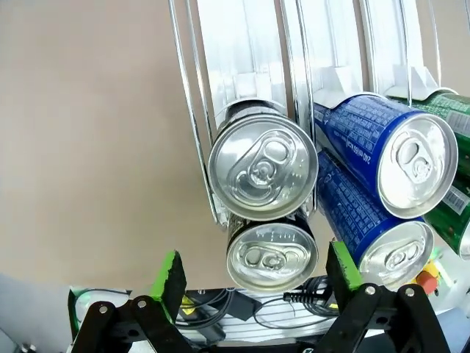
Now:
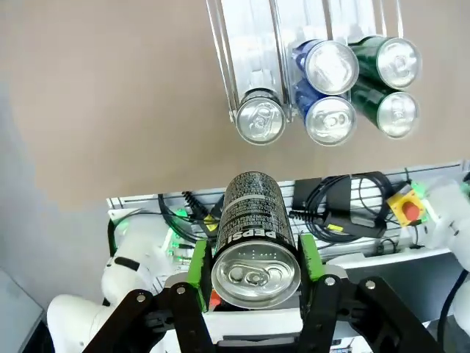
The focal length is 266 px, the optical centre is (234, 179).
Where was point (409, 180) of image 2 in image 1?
hidden
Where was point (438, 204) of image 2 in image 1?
[452, 266]
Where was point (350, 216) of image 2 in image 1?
hidden
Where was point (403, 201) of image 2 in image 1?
[419, 272]
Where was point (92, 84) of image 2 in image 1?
[21, 144]
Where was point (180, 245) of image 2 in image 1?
hidden
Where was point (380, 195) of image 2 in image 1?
hidden
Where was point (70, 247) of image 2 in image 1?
[42, 289]
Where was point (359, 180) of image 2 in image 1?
hidden
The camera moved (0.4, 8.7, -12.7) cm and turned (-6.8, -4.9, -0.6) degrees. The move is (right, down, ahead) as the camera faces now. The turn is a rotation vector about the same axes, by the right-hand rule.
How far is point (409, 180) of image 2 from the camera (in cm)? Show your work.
Match in image 1: hidden, so can't triangulate
Estimated depth ≈ 57.2 cm
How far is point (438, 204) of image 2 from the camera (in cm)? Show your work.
Match in image 1: (452, 266)
Lens distortion: too large to triangulate
Estimated depth ≈ 52.5 cm
